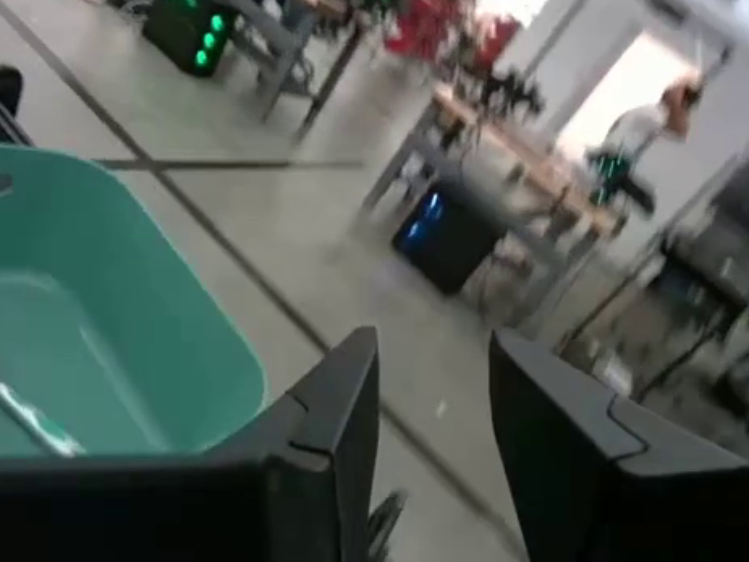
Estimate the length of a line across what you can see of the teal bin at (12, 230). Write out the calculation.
Actual span: about 21.1 cm
Opposite edges: (67, 157), (67, 431)
Apparent span = 431 - 157 = 274 px
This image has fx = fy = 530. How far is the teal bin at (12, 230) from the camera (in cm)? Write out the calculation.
Distance = focal length * actual span / apparent span = 530 * 21.1 / 274 = 40.8 cm
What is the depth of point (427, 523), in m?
1.649
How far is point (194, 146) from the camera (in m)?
2.615
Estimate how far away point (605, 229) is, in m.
2.471
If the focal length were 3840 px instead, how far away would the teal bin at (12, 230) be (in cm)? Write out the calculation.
Distance = focal length * actual span / apparent span = 3840 * 21.1 / 274 = 295.7 cm
